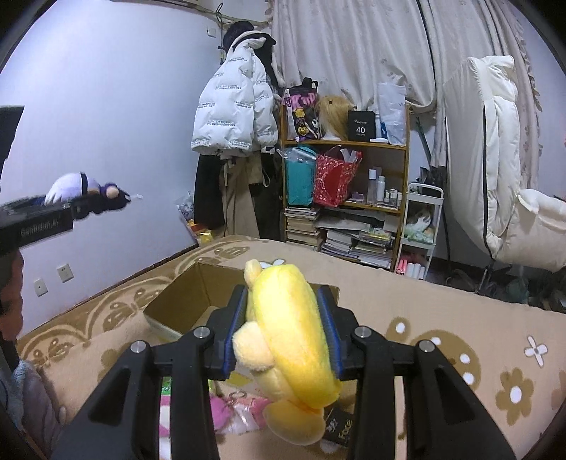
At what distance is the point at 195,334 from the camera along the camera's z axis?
0.069 metres

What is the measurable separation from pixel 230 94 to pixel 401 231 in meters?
1.096

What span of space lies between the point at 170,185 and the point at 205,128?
1.722 ft

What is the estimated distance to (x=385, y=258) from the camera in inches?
44.82

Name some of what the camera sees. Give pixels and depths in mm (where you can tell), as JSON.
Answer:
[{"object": "open cardboard box", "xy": [188, 297], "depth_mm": 344}, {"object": "tan flower-patterned blanket", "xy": [460, 329]}, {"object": "yellow plush toy", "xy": [294, 340], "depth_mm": 72}, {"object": "white recliner", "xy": [502, 177]}]

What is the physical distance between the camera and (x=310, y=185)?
3.759 ft

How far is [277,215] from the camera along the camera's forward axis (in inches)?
55.27

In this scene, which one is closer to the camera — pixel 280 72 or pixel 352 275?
pixel 352 275

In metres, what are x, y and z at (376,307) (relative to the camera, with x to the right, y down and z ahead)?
(0.197, 0.151, 0.404)

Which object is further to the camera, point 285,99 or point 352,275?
point 285,99

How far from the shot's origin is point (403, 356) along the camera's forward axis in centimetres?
6.0

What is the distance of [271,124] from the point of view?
105.2cm

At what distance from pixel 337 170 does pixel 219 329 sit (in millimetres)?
1043

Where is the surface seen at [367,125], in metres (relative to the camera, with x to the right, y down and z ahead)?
(0.432, -0.552, 0.945)

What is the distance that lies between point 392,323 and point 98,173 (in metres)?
1.394

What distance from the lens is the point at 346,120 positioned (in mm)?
1009

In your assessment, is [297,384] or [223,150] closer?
[297,384]

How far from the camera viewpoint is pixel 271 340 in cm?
7.3
